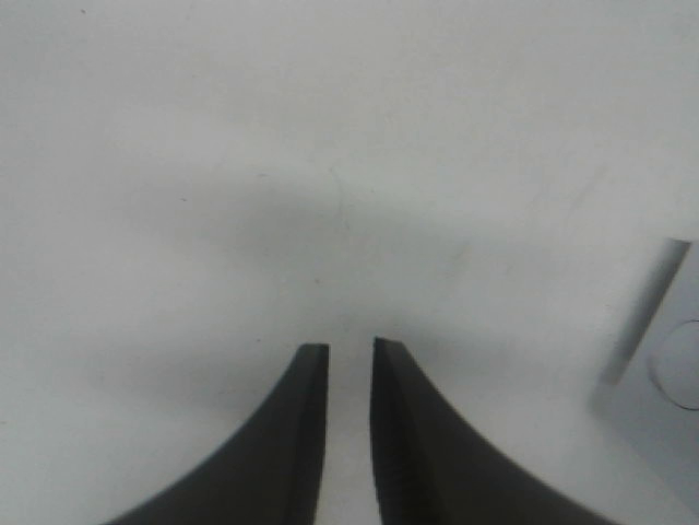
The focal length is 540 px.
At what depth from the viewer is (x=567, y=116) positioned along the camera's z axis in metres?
0.223

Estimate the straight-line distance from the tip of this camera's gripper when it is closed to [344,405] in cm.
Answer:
14.1

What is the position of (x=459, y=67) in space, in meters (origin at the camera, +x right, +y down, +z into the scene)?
(0.042, -0.067, 0.211)

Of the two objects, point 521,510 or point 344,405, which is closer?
point 521,510

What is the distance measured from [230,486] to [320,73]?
0.166 m

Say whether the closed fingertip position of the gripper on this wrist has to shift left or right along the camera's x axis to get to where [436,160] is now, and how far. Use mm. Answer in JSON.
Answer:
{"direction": "right", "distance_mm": 35}

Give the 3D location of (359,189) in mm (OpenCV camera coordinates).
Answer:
(4, -21, 221)

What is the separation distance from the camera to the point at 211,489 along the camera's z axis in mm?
66

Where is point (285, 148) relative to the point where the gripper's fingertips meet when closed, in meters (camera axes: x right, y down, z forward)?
(-0.025, -0.067, 0.092)

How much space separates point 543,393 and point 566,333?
3.3 cm

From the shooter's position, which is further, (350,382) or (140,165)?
(350,382)

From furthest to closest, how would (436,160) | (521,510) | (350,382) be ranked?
(350,382), (436,160), (521,510)

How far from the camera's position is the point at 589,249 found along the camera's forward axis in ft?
0.804

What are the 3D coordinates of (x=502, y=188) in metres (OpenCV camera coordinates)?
(0.065, -0.022, 0.230)

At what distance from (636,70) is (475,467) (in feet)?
0.670

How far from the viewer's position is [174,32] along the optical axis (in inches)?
7.65

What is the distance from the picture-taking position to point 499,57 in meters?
0.212

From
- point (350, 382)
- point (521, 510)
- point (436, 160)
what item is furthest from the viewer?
point (350, 382)

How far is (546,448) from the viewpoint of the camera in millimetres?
280

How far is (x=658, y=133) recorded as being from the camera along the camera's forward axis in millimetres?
231

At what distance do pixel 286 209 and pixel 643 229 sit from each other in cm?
15.9

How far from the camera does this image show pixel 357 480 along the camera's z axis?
269 millimetres

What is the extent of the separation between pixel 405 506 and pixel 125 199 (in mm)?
170

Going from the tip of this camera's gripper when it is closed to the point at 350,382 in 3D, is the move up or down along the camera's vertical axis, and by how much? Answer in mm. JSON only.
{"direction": "down", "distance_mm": 33}

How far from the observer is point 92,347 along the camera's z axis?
0.744 ft

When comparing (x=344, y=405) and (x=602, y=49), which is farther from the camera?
(x=344, y=405)

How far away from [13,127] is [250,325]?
0.115m
